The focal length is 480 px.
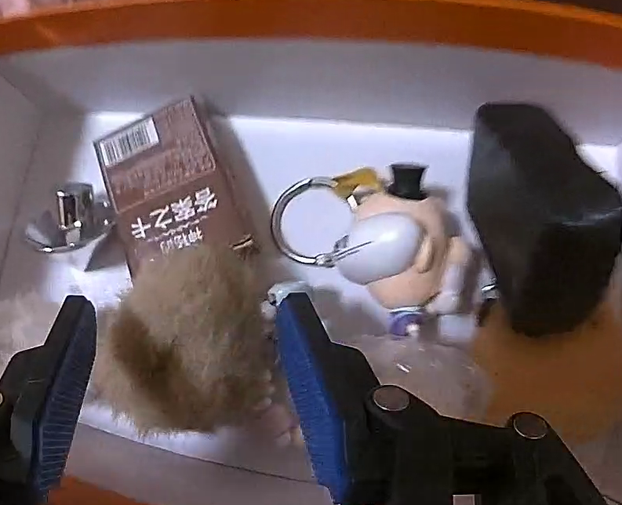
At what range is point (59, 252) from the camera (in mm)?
157

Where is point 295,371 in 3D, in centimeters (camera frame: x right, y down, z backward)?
(-0.3, 2.6, -10.3)

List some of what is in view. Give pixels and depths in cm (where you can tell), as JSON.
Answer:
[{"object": "box", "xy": [343, 18], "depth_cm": 11.7}, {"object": "metal ring", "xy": [280, 237]}, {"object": "barcode", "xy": [129, 141], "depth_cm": 15.3}]

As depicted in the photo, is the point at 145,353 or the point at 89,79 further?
the point at 89,79

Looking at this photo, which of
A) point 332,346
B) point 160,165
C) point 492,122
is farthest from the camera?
point 160,165

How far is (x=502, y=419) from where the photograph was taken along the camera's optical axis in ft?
0.442

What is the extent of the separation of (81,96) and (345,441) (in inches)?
6.20

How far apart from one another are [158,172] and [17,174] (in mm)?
73

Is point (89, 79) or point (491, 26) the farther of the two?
point (89, 79)

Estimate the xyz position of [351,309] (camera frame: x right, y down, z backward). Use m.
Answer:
(0.013, 0.018, -0.154)

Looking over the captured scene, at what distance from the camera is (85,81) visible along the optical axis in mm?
154

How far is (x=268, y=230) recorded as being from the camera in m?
0.162

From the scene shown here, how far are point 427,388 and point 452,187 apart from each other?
0.238ft

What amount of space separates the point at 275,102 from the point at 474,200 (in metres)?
0.074

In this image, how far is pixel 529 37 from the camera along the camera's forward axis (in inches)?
4.44

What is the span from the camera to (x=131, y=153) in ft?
0.498

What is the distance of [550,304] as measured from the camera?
0.113 m

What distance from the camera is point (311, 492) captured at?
13.2cm
